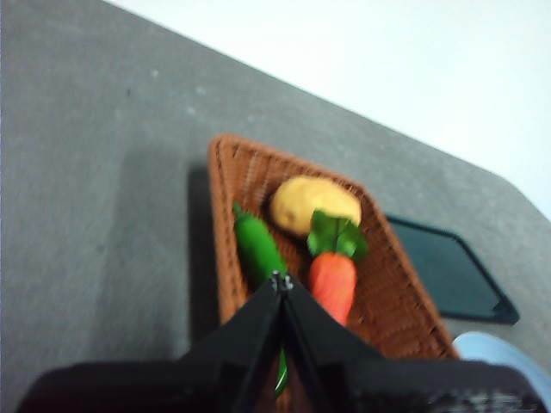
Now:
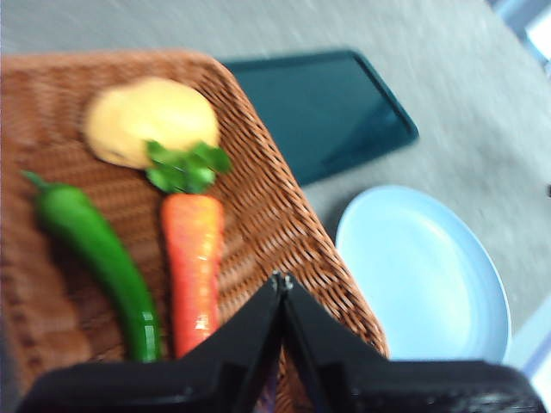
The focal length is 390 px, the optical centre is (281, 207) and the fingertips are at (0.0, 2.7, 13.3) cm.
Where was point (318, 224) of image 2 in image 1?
[437, 318]
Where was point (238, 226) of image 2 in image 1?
[362, 310]
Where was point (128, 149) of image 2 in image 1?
[301, 211]
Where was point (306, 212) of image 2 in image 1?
[427, 304]
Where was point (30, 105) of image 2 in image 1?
[242, 172]
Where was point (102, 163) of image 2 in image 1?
[273, 229]
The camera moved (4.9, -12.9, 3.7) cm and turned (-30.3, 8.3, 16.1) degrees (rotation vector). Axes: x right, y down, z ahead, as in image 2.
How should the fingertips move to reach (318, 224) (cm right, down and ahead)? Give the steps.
Match in image 1: (437, 318)
Lens distortion: small
Corrected for the turn = (437, 318) rotated by (30.3, -8.3, -16.1) degrees = (371, 70)
Parallax in y = 70 − 224 = -154 px
Pixels from centre = 70 − 207 = -137 px
Depth = (focal length × move down − pixels from centre × move ahead) ÷ parallax = (390 × (-12.9) − (-137) × 3.7) ÷ (-154) = (-5031 − (-506.9)) ÷ (-154) = -4524.1 ÷ (-154) = 29.4 cm
Right of the camera = (x − centre x) × depth ÷ focal length = (318 − 281) × 29.4 ÷ 390 = 2.8 cm
Down from the camera = (y − centre y) × depth ÷ focal length = (224 − 207) × 29.4 ÷ 390 = 1.3 cm
Offset = (right, down, depth) − fingertips = (2.8, 1.3, 29.4) − (0.0, 2.7, 13.3) = (2.8, -1.4, 16.1) cm
Between the fingers? no
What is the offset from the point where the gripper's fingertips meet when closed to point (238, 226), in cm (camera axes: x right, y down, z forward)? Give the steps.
Match in image 1: (362, 310)
Lens distortion: small
Corrected for the turn = (362, 310) rotated by (30.3, -8.3, -16.1) degrees = (300, 82)
Parallax in y = 82 − 226 = -144 px
Pixels from centre = 82 − 207 = -125 px
Depth = (focal length × move down − pixels from centre × move ahead) ÷ parallax = (390 × (-12.9) − (-125) × 3.7) ÷ (-144) = (-5031 − (-462.5)) ÷ (-144) = -4568.5 ÷ (-144) = 31.7 cm
Right of the camera = (x − centre x) × depth ÷ focal length = (238 − 281) × 31.7 ÷ 390 = -3.5 cm
Down from the camera = (y − centre y) × depth ÷ focal length = (226 − 207) × 31.7 ÷ 390 = 1.5 cm
Offset = (right, down, depth) − fingertips = (-3.5, 1.5, 31.7) − (0.0, 2.7, 13.3) = (-3.5, -1.2, 18.4) cm
Between the fingers? no
